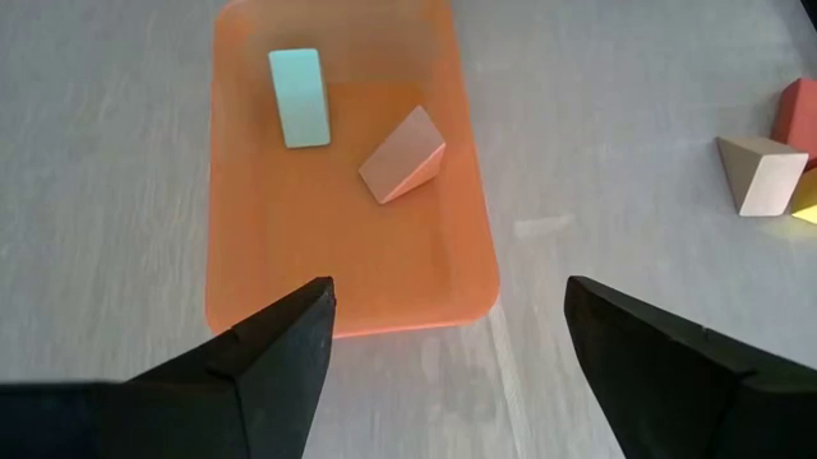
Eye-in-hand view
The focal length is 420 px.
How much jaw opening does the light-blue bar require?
3.0 cm
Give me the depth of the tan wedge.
24.5 cm
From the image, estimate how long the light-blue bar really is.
5.9 cm
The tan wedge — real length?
5.4 cm
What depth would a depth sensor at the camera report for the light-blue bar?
25.1 cm
